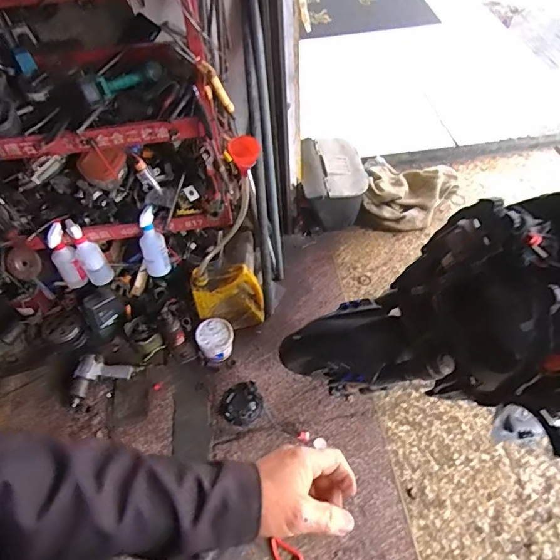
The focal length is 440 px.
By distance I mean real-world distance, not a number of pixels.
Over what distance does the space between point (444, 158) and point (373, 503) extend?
61.48 inches

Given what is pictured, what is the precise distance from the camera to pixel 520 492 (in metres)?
1.275

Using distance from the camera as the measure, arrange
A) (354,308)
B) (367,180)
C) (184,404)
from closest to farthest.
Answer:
(354,308), (184,404), (367,180)

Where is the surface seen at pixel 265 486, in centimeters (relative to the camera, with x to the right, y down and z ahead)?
(-1.2, 17.8, 38.4)

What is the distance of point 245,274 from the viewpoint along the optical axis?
4.610 ft

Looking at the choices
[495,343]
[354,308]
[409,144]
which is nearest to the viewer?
[495,343]

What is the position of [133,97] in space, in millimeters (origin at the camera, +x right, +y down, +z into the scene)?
(-390, -485, 1179)

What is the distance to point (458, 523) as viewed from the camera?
1.230 m

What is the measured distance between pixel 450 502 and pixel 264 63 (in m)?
1.376

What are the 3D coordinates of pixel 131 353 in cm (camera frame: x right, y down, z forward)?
(-51.2, 25.3, 153.0)

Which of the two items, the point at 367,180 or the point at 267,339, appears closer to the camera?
the point at 267,339

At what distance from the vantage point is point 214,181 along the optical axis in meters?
1.204

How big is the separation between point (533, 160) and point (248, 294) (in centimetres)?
164.8

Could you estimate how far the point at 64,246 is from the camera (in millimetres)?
1329

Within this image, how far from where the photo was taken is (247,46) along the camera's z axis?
4.176ft

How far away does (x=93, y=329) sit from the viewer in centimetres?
155.2

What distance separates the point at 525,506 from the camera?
4.109 ft

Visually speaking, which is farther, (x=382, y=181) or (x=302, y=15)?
(x=382, y=181)

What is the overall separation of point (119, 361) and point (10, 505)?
4.347 feet

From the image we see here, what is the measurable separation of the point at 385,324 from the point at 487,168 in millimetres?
1455

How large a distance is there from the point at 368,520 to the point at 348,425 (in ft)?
0.884

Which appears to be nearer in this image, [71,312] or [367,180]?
[71,312]

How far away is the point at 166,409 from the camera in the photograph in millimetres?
1435
